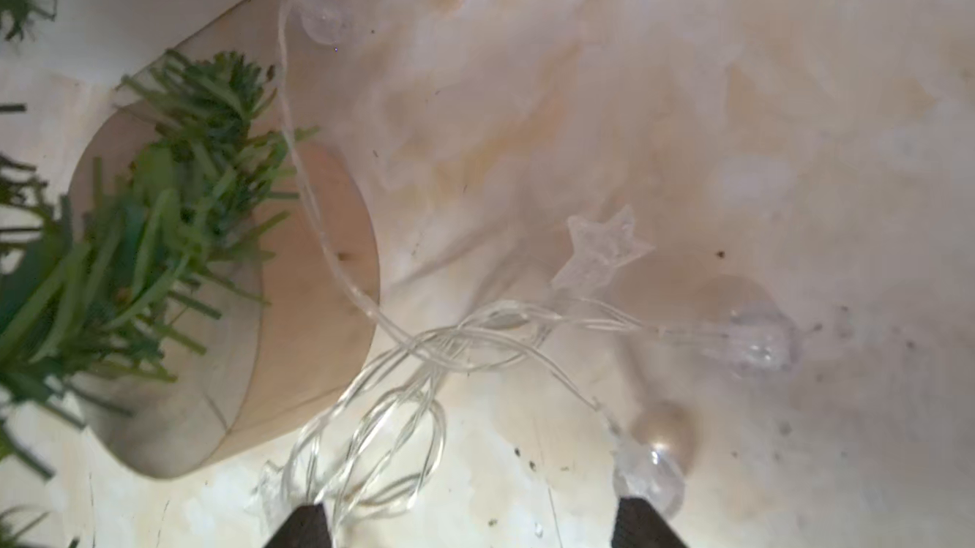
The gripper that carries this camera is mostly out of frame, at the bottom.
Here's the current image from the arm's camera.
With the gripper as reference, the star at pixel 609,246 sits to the right.
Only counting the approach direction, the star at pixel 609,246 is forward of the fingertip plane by 6cm.
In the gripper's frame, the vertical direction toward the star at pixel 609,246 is up.
